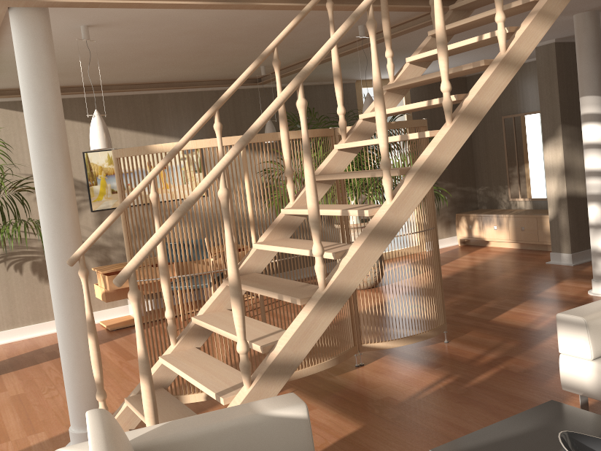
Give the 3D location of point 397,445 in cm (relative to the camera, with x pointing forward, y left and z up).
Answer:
(323, -48, -109)

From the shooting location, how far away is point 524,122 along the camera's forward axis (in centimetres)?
862

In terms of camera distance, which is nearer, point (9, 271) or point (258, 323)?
point (258, 323)

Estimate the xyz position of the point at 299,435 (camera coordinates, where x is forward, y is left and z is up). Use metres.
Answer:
(2.33, 0.00, -0.75)

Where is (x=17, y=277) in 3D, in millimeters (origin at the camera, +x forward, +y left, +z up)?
(6411, 2839, -523)

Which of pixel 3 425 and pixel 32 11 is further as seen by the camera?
pixel 3 425

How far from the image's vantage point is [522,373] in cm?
403

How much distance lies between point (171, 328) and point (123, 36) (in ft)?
7.47

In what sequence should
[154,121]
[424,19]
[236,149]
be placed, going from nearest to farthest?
[236,149]
[424,19]
[154,121]

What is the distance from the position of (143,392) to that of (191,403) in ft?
5.60

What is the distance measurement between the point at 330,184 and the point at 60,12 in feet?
6.21

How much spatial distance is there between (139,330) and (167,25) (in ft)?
8.74

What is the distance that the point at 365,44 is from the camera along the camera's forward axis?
18.8ft

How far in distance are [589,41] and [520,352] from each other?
108 inches

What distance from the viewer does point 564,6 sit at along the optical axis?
360 cm

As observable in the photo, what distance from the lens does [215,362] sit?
323 cm

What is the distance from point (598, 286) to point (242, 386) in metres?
4.01

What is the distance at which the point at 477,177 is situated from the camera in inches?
374

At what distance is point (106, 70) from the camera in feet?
19.3

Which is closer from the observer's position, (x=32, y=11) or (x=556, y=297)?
(x=32, y=11)

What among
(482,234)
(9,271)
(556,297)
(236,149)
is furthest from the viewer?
(482,234)

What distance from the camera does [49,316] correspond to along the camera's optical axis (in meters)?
6.58

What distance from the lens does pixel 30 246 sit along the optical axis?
21.2 feet
